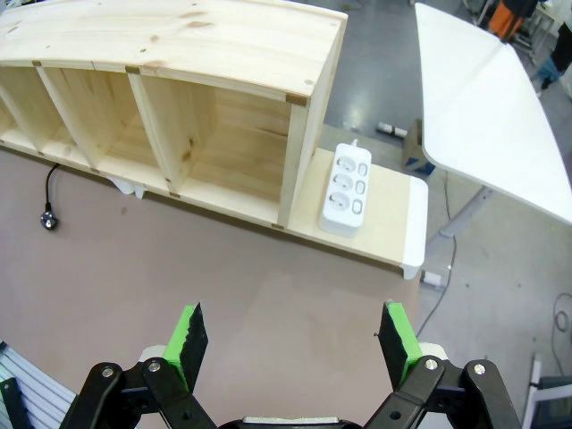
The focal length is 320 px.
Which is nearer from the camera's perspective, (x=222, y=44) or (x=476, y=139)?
(x=222, y=44)

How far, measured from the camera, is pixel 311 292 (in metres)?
0.55

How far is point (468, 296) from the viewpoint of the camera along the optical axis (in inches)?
58.74

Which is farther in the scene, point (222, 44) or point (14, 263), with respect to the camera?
point (14, 263)

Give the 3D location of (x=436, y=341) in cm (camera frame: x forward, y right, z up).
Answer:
(136.8, 71.7, -57.2)

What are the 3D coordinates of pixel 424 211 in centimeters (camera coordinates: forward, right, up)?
(58.9, 26.7, 2.1)

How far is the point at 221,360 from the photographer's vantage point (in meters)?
0.48

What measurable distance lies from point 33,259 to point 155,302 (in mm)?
300

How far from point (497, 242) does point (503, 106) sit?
1.04 m

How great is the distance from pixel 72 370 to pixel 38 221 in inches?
13.02

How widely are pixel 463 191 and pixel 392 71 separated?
1.18 metres

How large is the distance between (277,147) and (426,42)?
941 mm

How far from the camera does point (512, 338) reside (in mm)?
1384

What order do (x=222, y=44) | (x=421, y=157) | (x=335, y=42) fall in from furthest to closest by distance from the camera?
1. (x=421, y=157)
2. (x=335, y=42)
3. (x=222, y=44)

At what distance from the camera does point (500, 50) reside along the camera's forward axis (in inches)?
46.65

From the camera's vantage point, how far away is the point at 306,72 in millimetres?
306

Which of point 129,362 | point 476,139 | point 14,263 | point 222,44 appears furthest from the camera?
point 476,139

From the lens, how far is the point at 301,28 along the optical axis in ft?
1.15

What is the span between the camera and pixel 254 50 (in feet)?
1.05

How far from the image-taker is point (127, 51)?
12.32 inches

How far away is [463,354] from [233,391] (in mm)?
1352

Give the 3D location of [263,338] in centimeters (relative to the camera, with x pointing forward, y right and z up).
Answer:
(50.4, -3.8, -18.8)

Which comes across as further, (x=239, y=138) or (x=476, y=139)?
(x=476, y=139)
